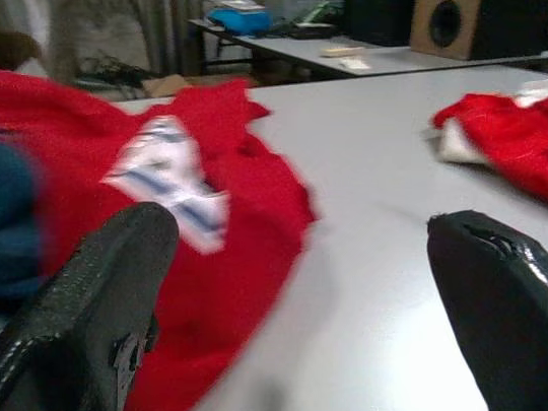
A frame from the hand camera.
Relative to the camera, the spot at (174, 179) sits at a depth of 22 centimetres.
Relative to the camera, the spot at (101, 302) sits at a depth of 6 centimetres.
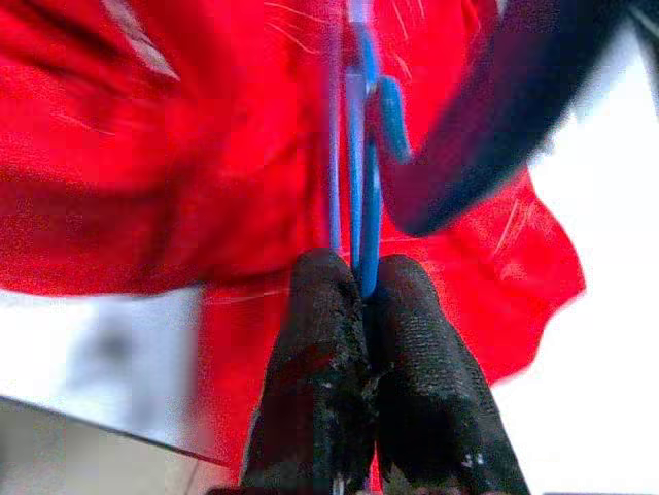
Relative to the camera, the spot at (560, 210) sits at a depth of 29 centimetres.
Relative to the camera, the spot at (83, 293) sits at a depth of 13 centimetres.
